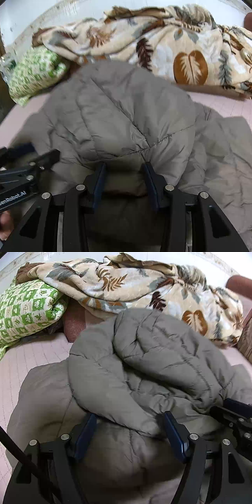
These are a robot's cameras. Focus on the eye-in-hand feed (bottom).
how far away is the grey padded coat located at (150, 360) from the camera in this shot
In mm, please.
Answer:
130
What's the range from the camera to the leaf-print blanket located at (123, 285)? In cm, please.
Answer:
30.8
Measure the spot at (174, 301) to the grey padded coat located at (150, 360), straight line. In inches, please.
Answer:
13.4
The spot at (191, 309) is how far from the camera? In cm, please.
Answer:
32.8
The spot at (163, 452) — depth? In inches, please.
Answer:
3.6
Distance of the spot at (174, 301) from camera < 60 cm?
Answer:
Yes
